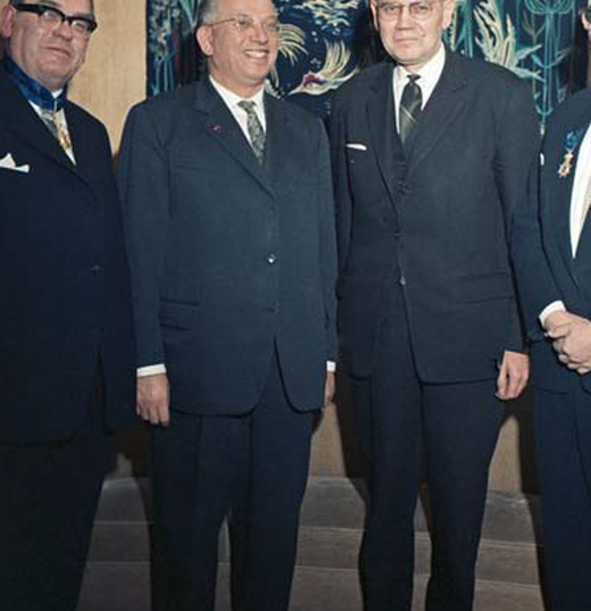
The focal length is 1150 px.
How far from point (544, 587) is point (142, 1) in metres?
2.46

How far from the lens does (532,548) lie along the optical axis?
334 centimetres

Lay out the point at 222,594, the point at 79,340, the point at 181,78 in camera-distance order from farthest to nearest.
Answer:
the point at 181,78, the point at 222,594, the point at 79,340

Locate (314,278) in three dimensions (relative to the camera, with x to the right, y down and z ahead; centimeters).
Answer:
(5, -7, 300)

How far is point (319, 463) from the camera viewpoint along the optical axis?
3920 mm

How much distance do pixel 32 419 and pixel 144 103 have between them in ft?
2.86

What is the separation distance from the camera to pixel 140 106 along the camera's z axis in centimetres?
295

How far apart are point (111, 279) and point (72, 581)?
75cm

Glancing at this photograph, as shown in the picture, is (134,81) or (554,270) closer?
(554,270)

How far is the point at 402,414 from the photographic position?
2986mm

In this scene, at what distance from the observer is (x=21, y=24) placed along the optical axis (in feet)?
8.74

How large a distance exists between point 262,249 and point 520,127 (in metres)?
0.74

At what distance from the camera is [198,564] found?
2.96m

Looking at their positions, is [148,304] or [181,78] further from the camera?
[181,78]

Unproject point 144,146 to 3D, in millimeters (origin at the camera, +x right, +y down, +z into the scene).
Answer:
(-382, -404, 2903)

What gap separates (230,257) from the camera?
290 cm

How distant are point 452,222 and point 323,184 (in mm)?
365

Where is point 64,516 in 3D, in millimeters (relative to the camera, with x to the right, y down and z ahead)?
(-548, 498, 2767)

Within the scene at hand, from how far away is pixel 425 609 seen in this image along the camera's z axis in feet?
10.8

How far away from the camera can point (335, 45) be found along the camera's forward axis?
408 cm

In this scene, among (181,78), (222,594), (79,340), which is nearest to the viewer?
(79,340)

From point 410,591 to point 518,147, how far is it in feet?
4.01

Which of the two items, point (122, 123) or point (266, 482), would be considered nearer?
point (266, 482)
